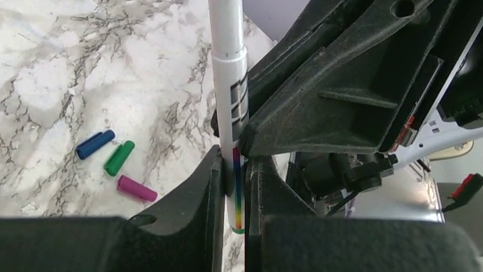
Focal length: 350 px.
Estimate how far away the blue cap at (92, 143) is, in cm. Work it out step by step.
Real size ≈ 4.0 cm
Edges: (77, 155), (111, 130)
Size in the image = sqrt((111 - 77)^2 + (155 - 130)^2) = 42 px
Depth = focal length * real size / size in the image = 350 * 4.0 / 42 = 33.3 cm
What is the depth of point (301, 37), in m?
0.13
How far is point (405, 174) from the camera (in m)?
0.89
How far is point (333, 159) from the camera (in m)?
0.53
